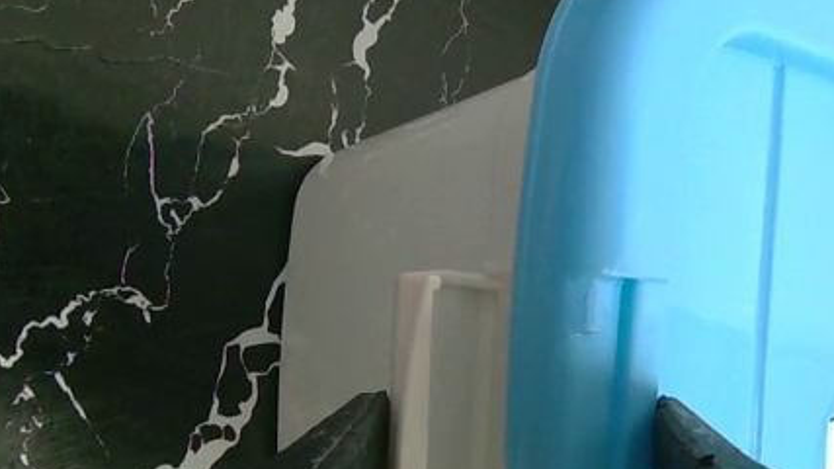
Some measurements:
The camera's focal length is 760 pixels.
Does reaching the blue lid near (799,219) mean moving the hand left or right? Right.
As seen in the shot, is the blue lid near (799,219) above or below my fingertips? In the shot, the blue lid near (799,219) is above the fingertips.
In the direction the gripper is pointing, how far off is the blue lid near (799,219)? 5.9 cm along the approach axis.
